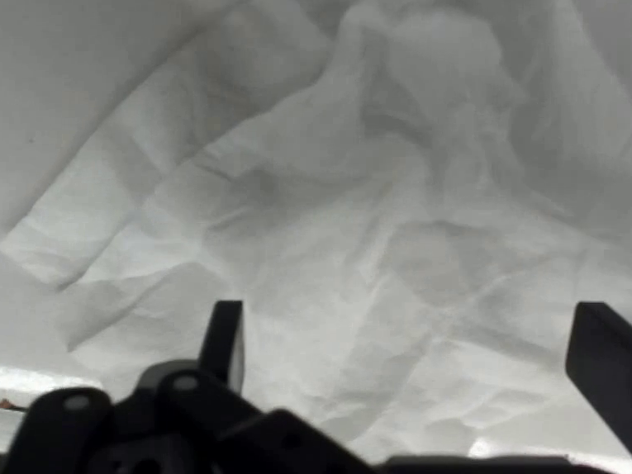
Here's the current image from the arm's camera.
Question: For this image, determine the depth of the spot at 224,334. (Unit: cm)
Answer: Around 13 cm.

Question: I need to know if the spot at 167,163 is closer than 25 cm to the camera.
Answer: Yes.

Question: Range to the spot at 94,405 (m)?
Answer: The spot at 94,405 sits about 0.10 m away.

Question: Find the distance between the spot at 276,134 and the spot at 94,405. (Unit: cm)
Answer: Just about 10 cm.

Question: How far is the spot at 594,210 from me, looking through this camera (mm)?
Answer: About 181 mm.

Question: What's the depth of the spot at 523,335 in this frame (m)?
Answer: 0.19 m.

